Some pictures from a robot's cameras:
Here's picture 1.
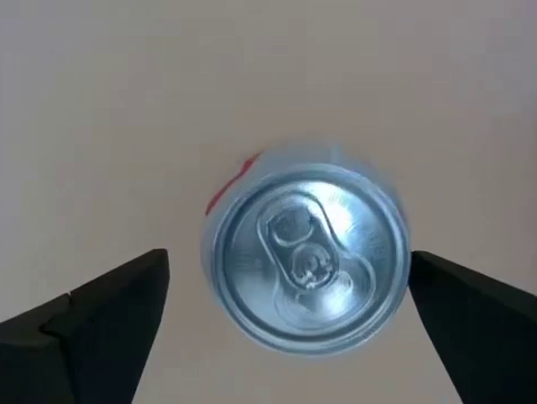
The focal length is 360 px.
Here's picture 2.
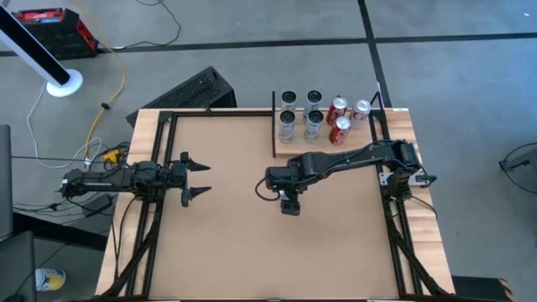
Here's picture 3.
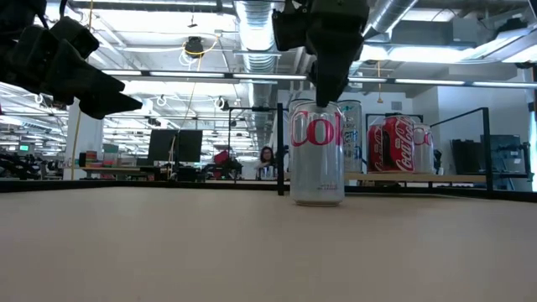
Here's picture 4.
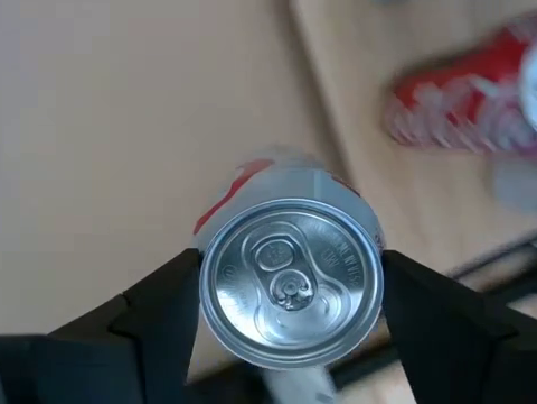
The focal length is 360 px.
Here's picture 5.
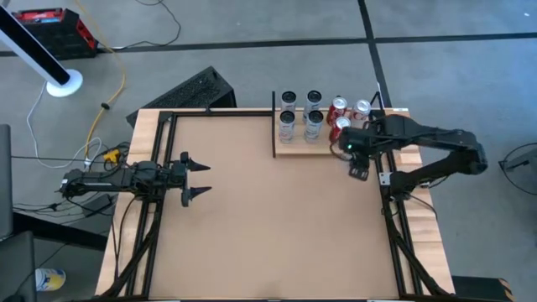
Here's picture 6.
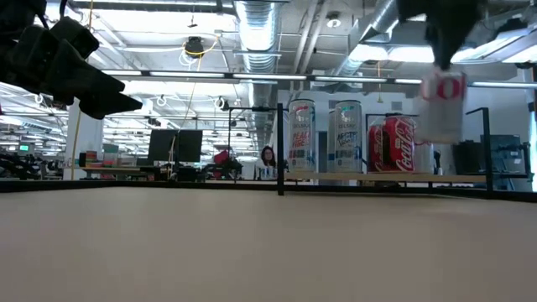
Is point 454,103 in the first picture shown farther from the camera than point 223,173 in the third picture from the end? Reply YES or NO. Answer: NO.
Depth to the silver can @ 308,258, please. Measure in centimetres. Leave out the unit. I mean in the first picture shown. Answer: 9.9
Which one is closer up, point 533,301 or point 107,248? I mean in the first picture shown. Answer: point 533,301
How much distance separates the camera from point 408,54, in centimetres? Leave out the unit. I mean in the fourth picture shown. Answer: 26.4
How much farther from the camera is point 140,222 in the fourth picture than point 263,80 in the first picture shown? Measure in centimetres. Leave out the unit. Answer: 8.2
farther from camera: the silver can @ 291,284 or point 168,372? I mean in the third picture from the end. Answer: silver can @ 291,284
